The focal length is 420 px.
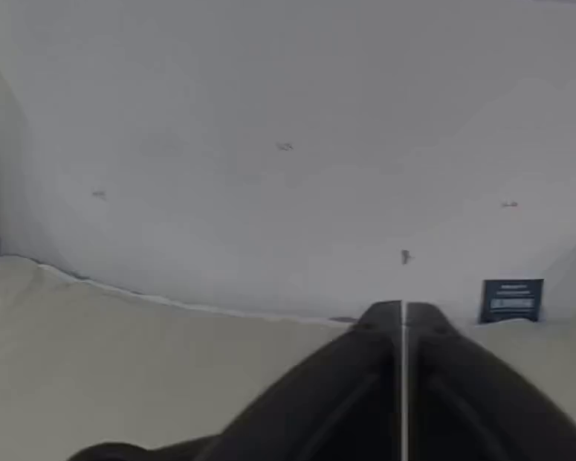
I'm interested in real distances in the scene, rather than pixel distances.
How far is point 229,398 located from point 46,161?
104.6cm

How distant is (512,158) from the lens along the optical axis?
3.151 feet

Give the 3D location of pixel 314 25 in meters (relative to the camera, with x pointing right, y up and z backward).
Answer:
(0.050, 0.519, -0.995)

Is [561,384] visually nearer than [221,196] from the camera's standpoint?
Yes

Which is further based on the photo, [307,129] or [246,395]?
[307,129]

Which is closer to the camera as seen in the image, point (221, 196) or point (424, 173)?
point (424, 173)

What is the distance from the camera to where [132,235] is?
1.31 meters

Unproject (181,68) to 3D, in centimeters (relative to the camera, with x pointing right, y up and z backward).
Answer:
(-31.5, 43.1, -112.0)

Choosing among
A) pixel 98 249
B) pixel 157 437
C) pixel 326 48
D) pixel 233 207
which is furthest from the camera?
pixel 98 249

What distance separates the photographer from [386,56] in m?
0.97

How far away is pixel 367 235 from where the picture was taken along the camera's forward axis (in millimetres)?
1118

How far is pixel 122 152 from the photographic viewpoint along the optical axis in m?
1.25

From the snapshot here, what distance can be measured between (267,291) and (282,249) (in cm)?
13.8

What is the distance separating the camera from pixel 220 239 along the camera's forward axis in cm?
122.9

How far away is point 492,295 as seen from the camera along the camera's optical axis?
1.08 m

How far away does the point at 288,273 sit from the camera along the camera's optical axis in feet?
3.95

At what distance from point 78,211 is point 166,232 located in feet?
1.20

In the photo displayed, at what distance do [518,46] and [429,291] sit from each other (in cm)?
70.2

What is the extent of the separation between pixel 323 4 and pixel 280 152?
403 millimetres

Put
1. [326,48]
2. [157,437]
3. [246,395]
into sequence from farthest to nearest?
[326,48] → [246,395] → [157,437]

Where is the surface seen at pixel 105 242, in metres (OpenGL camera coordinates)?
(-0.608, -0.062, -1.359)

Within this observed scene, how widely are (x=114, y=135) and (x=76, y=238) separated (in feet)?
1.33

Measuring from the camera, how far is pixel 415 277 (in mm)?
1118
